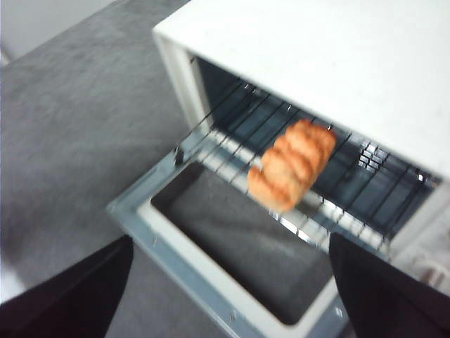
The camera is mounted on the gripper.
Question: Based on the hand-eye camera, up or down to aim at the oven?
Answer: down

Question: In this wrist-cam shot, is the bread at (297,158) on the left or the right side of the fingers?
Answer: right

Question: find the forward offset of the oven from the fingertips along the gripper's axis
Report lengths in cm.
Answer: 21.1

Question: Is the bread at (297,158) still farther away than 40 cm along the line the tool tip is pointing? Reply YES or NO.
Answer: NO.

Question: What lateral offset do the fingertips have to make up to be aligned with the oven? Report lengths in cm. Count right as positive.
Answer: +2.5

